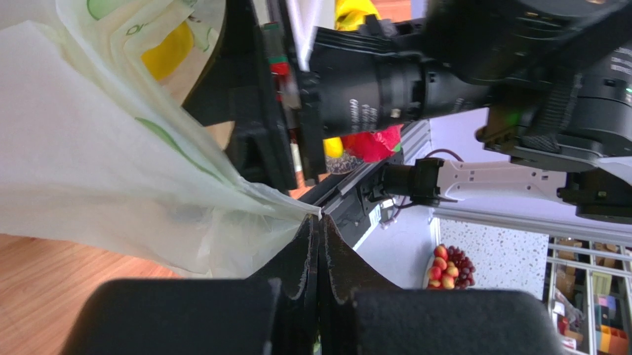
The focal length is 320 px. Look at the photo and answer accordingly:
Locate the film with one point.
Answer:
(111, 170)

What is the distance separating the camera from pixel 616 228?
73.2cm

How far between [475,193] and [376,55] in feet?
1.316

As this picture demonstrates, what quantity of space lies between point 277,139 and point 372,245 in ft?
1.827

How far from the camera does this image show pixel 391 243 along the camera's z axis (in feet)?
2.402

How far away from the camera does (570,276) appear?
422.4 centimetres

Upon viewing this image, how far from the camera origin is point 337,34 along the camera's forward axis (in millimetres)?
163

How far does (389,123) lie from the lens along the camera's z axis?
7.03 inches

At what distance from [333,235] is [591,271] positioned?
17.909 ft

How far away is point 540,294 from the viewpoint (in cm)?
237.8

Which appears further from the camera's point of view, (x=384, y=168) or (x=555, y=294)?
(x=555, y=294)

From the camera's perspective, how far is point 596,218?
0.351 metres

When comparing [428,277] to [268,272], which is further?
[428,277]

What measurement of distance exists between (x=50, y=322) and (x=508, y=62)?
0.342 meters

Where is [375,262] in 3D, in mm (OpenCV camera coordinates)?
(117, 172, 678)

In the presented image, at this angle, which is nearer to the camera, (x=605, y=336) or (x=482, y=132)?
(x=482, y=132)

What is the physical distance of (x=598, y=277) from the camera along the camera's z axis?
4.144 m

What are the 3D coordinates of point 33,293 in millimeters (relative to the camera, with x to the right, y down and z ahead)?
(-209, 82, 231)
